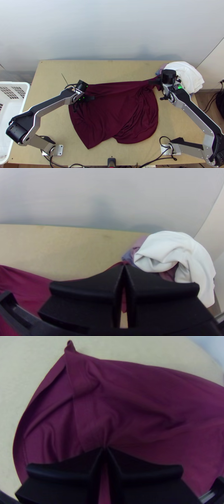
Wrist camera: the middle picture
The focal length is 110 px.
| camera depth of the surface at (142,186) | 13 in. |
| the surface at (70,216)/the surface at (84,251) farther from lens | The surface at (70,216). |
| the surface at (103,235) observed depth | 16 in. |
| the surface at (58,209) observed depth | 15 in. |
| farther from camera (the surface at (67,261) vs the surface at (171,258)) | The surface at (67,261). |
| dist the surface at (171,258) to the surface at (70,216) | 16 in. |
